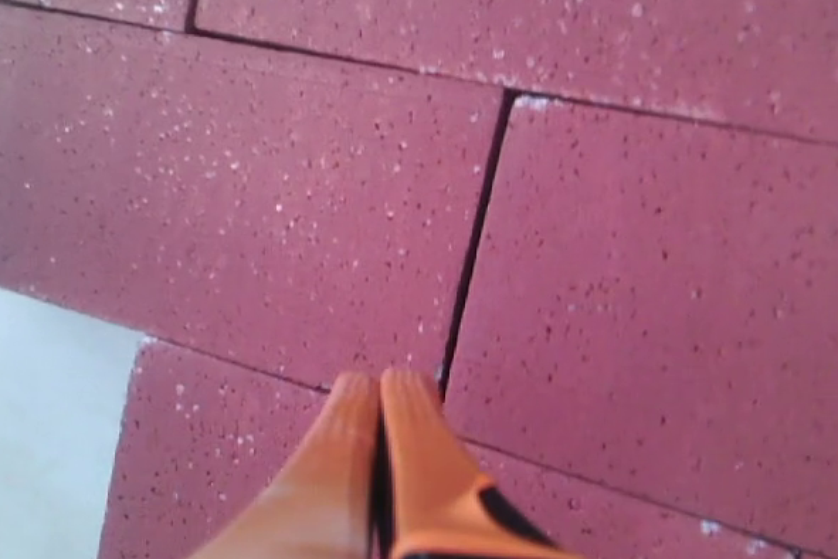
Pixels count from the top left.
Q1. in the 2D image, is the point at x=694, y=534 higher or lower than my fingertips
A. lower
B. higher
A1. A. lower

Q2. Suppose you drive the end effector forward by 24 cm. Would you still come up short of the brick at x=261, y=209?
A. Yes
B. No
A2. B. No

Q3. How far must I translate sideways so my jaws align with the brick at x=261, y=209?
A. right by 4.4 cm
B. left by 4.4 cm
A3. B. left by 4.4 cm

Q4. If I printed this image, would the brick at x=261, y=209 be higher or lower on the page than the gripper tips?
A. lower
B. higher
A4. B. higher

